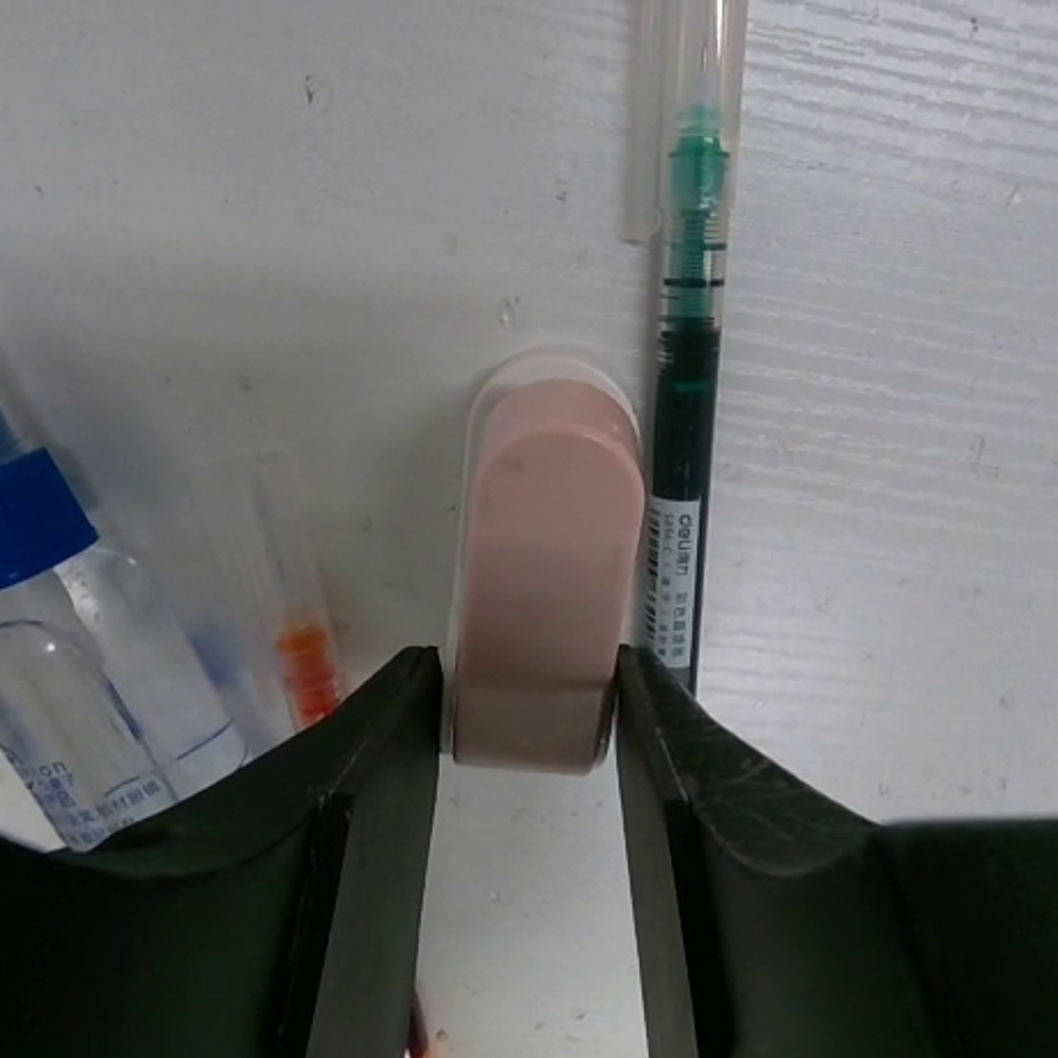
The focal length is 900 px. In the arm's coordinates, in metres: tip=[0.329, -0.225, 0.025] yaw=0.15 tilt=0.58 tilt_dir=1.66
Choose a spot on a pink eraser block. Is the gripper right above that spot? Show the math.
Pink eraser block: at (539, 587)
Spot straight below the gripper: (528, 662)
Gap right in the image ≈ 0.002 m
Gap up in the image ≈ 0.025 m
Image right, in the arm's axes = (cos(yaw), sin(yaw)) = (cos(0.15), sin(0.15)) = (0.989, 0.149)
Image up, in the arm's axes = (-sin(yaw), cos(yaw)) = (-0.149, 0.989)
Move = gap right × image right + gap up × image up = 0.002 × (0.989, 0.149) + 0.025 × (-0.149, 0.989) = (-0.002, 0.025) m
New position = tip + move = (0.329, -0.225) + (-0.002, 0.025) = (0.327, -0.200) m
Length of the move = √((-0.002)² + 0.025²) = 0.025 m
Lined up (within 0.02 m)? 0.025 ≥ 0.02, so no
